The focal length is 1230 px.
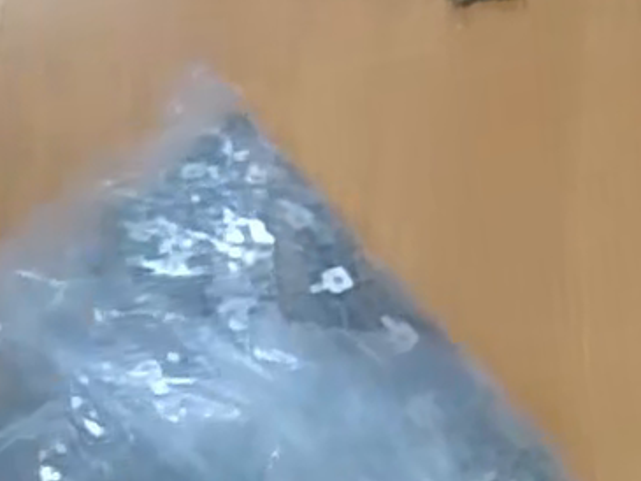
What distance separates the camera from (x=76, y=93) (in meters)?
0.554

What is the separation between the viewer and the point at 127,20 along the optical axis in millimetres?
553

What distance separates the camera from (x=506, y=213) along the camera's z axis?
517 millimetres

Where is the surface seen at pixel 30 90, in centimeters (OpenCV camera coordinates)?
(-12.9, -6.7, 55.0)

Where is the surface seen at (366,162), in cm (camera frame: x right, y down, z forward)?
(2.0, -3.3, 53.0)

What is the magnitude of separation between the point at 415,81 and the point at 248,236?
0.128m

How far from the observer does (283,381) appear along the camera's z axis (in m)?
0.394

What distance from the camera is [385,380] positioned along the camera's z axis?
16.60 inches

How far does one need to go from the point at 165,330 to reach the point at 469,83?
20.2 centimetres

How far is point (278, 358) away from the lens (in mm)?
401

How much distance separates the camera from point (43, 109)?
0.553 metres

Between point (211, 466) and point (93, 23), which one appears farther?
point (93, 23)

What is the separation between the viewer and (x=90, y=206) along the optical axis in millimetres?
451

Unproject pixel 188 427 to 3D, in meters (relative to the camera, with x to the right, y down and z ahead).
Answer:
(-0.040, 0.057, 0.374)

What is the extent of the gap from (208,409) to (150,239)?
90 mm

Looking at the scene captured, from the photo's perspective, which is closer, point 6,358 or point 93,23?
point 6,358

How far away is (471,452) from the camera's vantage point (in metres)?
0.426

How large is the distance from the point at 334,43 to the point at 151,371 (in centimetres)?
21.9

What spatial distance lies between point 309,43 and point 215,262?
147mm

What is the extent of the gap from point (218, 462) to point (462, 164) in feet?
0.663

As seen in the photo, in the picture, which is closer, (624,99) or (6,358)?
(6,358)
